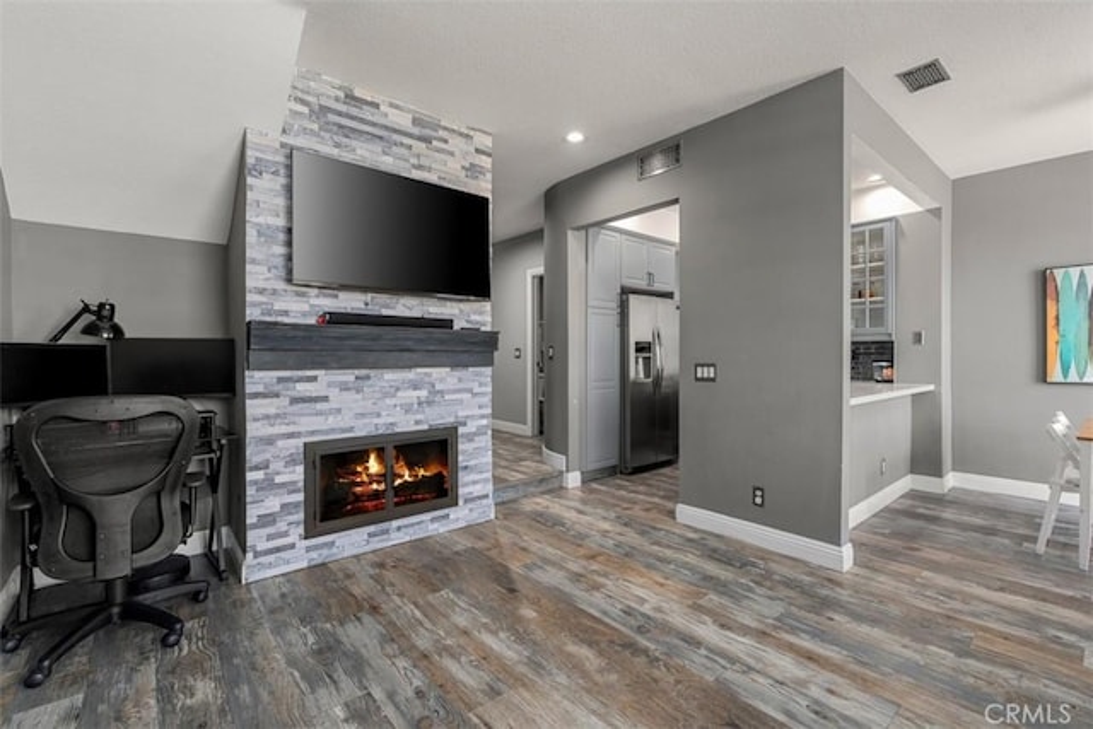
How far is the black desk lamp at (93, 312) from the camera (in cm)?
263.7
